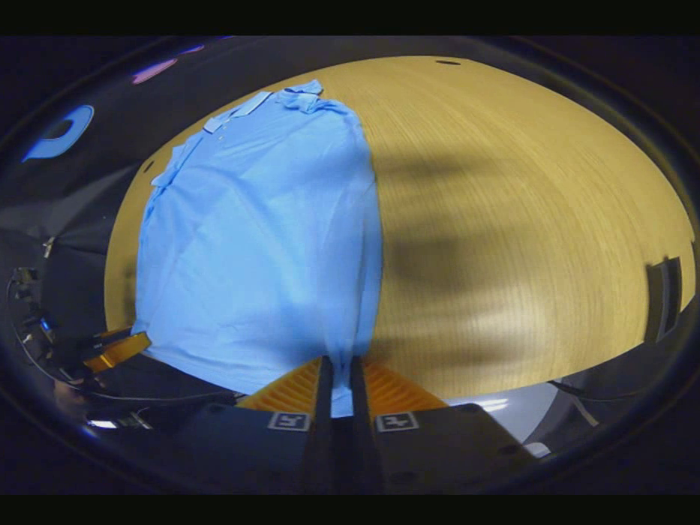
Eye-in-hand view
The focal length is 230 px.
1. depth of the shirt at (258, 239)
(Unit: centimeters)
20.5 centimeters
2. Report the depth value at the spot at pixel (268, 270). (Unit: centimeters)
19.4 centimeters
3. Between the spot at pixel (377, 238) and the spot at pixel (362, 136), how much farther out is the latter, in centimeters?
3.0 centimeters
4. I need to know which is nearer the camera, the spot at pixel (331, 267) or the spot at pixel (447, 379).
The spot at pixel (447, 379)
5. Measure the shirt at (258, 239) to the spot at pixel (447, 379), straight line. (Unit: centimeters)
21.1 centimeters
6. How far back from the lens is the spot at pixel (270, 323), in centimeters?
18.0 centimeters
